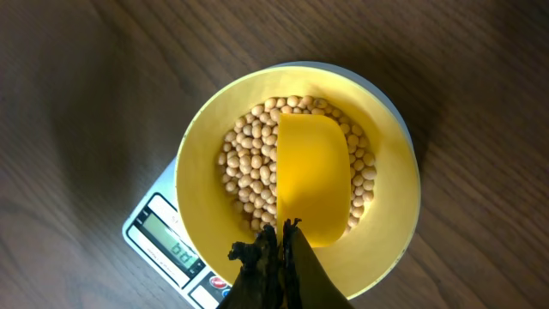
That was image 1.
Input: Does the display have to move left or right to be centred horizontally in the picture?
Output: Right.
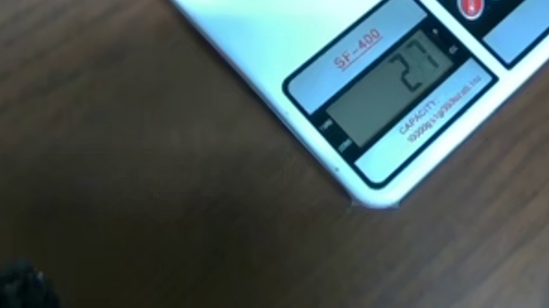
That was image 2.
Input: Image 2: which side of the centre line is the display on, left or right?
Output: Right.
